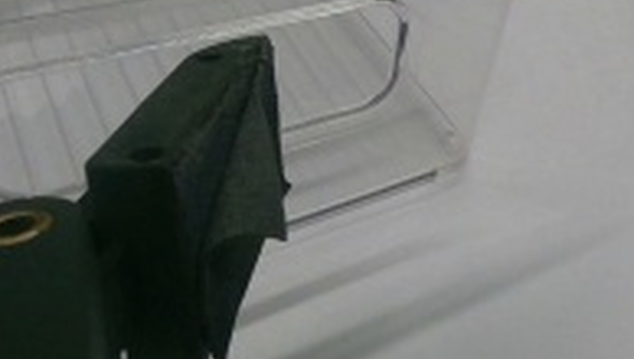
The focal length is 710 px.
Question: How far off is the point at [560, 83] from whoever took this picture?
A. 145 millimeters B. 89 millimeters C. 55 millimeters D. 234 millimeters
Answer: D.

Question: Estimate the distance between the camera and the point at [403, 171].
A. 203 millimeters B. 94 millimeters
Answer: A.

Question: Okay, how far behind the point at [243, 86] does the point at [132, 14] sit?
A. 29 millimeters B. 12 millimeters C. 18 millimeters
Answer: A.

Question: Give the depth of the point at [377, 158] relative to the camera.
A. 121 millimeters B. 354 millimeters C. 71 millimeters D. 207 millimeters
Answer: D.

Question: Work out whether the point at [436, 1] or the point at [383, 301] is the more distant one.
A. the point at [436, 1] B. the point at [383, 301]
Answer: B.

Question: What is the Euclidean distance between the point at [383, 301] and the point at [436, 1]?
A. 24 millimeters B. 73 millimeters C. 14 millimeters D. 42 millimeters
Answer: B.

Question: need distance the point at [377, 158] to the point at [560, 83]
A. 76 millimeters B. 47 millimeters
Answer: A.

